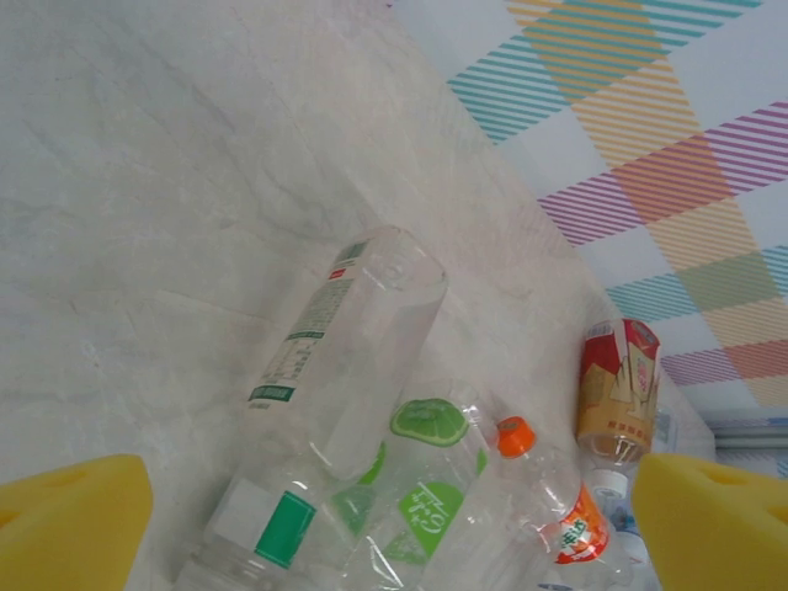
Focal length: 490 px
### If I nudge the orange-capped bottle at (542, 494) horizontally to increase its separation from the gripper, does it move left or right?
Right

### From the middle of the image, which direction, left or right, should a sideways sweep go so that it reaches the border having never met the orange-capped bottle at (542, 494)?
Left

